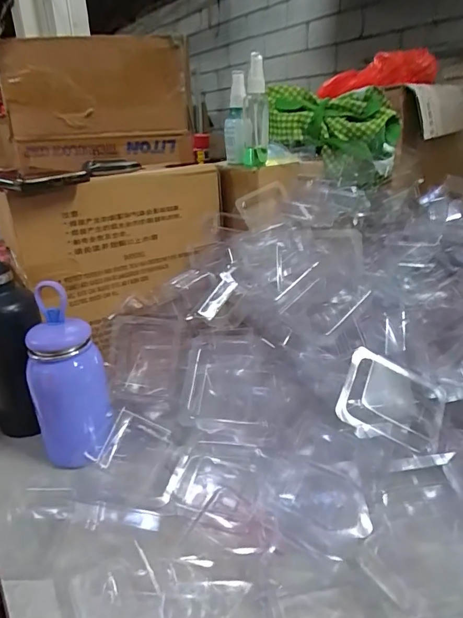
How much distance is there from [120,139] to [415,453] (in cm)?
67.0

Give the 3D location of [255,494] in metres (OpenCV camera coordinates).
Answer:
(0.021, 0.167, 0.373)

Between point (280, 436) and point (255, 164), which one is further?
point (255, 164)

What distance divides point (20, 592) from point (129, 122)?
667mm

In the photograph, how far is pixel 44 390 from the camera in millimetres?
412

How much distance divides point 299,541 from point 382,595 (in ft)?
0.229

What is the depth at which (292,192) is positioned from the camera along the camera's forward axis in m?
0.592

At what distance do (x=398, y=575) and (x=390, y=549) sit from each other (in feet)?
0.064

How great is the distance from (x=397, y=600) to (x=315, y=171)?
0.494 metres

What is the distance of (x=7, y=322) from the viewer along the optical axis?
43.6 cm

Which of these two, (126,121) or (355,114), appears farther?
(126,121)

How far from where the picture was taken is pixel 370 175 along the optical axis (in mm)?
599

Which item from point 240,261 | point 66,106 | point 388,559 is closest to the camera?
point 388,559

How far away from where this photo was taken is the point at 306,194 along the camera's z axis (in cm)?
60.2

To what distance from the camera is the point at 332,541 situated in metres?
0.342

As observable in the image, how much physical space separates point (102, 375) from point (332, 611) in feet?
0.974

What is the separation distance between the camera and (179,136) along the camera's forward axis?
0.751 metres

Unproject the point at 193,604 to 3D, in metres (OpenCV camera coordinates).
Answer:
(-0.029, 0.220, 0.310)

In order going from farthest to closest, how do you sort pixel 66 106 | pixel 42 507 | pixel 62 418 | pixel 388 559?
pixel 66 106 > pixel 62 418 > pixel 42 507 > pixel 388 559

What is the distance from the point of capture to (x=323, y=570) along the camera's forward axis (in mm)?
328

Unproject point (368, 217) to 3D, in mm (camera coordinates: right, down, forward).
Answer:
(188, -125, 571)

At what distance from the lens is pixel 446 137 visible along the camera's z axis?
72.0cm

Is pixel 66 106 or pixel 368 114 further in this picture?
pixel 66 106
